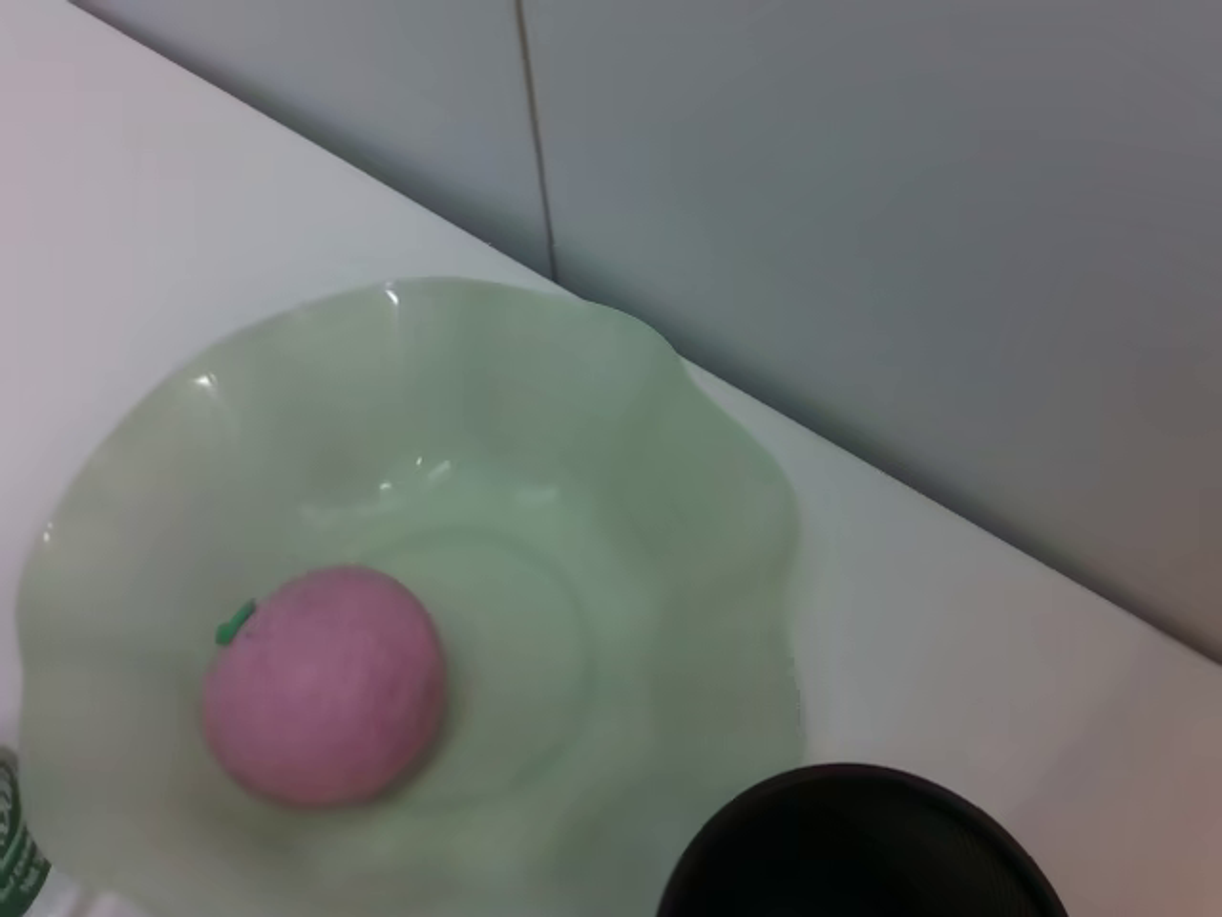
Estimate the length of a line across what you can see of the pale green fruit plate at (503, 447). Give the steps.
Real span: about 21.2 cm
Edge pixels: (20, 597), (781, 597)
Span in the image = 781 - 20 = 761 px
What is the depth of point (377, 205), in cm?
45.9
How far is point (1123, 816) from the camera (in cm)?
33.2
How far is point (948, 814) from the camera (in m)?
0.24
